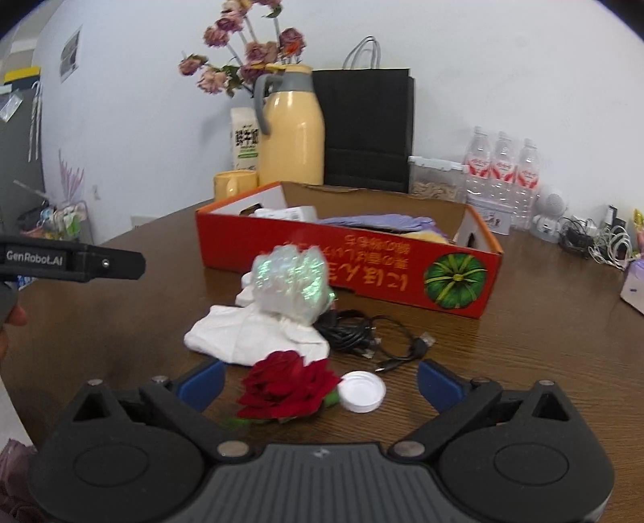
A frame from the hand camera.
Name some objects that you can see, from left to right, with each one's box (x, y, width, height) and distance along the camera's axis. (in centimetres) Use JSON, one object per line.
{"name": "white cloth", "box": [184, 303, 145, 63], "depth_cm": 21.9}
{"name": "red cardboard box", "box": [196, 182, 306, 136], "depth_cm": 25.6}
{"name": "yellow mug", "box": [213, 170, 45, 31], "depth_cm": 55.2}
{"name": "yellow thermos jug", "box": [254, 64, 71, 121], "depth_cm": 50.9}
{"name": "black paper bag", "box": [313, 69, 102, 123], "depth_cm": 57.5}
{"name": "black cable", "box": [313, 309, 122, 63], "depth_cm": 22.4}
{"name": "purple cloth", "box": [318, 214, 128, 23], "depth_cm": 33.5}
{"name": "white round plastic cap", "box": [338, 371, 48, 42], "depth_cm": 18.8}
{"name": "clear plastic container", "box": [409, 156, 60, 47], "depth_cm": 56.7}
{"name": "clear plastic water bottle", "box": [463, 126, 28, 72], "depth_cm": 57.9}
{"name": "clear plastic water bottle", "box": [489, 131, 27, 76], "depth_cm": 55.7}
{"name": "clear plastic water bottle", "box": [512, 139, 28, 91], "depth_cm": 53.7}

